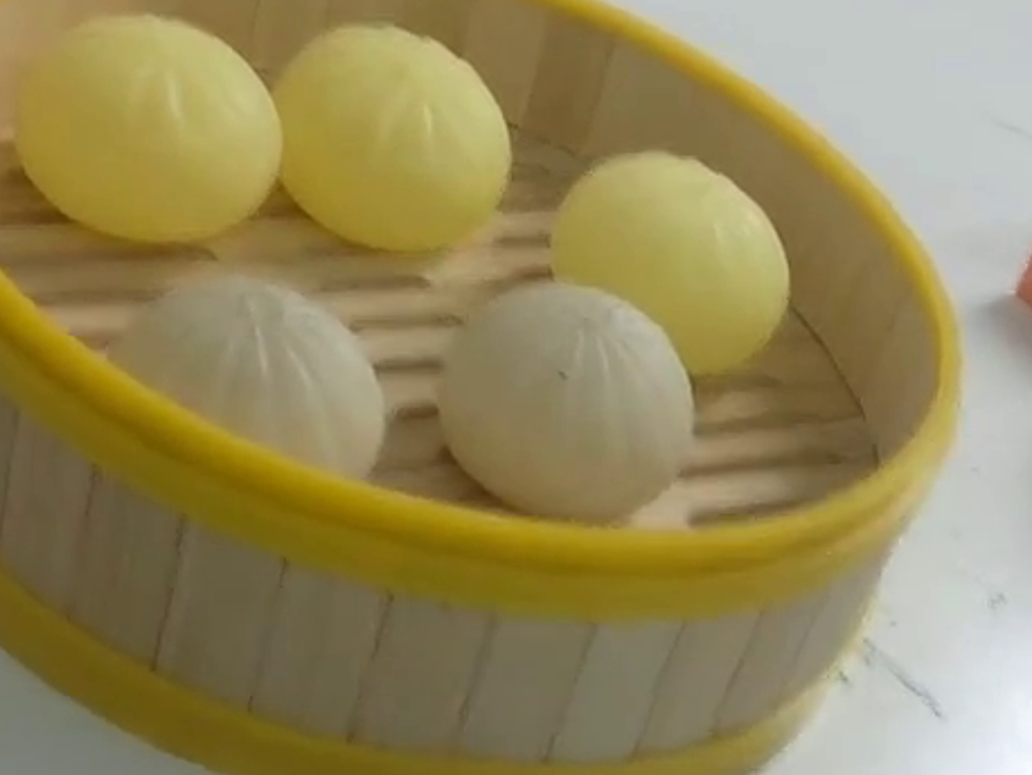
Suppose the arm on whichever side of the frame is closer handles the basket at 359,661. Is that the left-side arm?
Yes.
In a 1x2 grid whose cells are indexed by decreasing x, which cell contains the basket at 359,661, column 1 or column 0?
Column 1.
